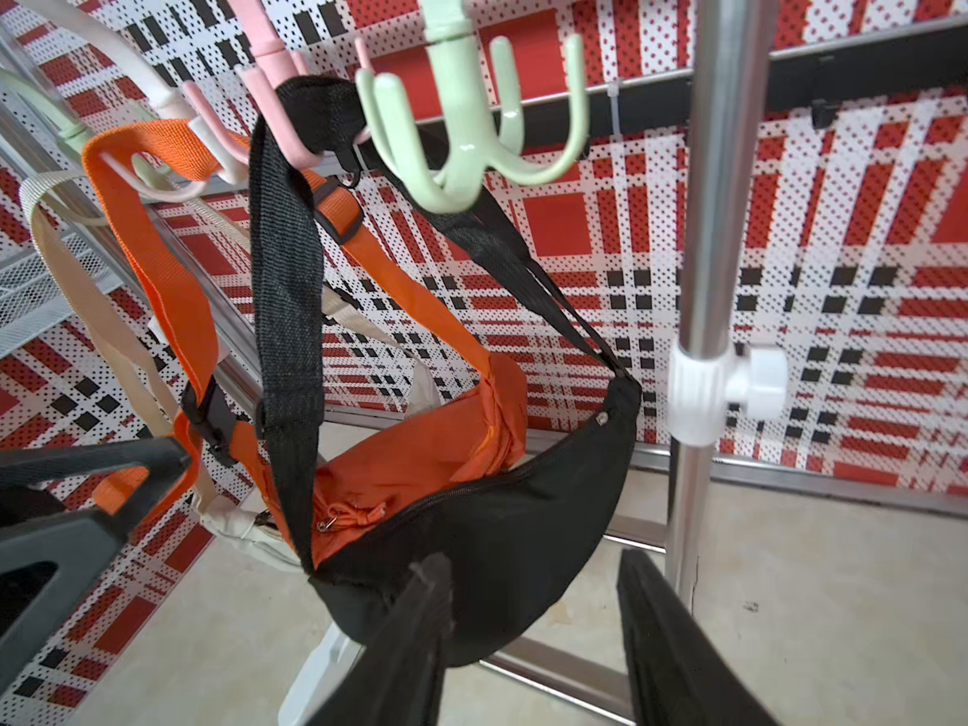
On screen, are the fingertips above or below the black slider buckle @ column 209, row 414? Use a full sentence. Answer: In the photo, the fingertips are below the black slider buckle @ column 209, row 414.
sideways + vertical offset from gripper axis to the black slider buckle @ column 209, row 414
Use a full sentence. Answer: Aligning the claw with the black slider buckle @ column 209, row 414 in gripper coordinates takes 0.225 m to the left and 0.071 m down.
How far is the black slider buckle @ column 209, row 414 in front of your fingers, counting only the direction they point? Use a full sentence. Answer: Along the gripper's pointing direction, the black slider buckle @ column 209, row 414 lies ahead of the fingertips by 0.171 m.
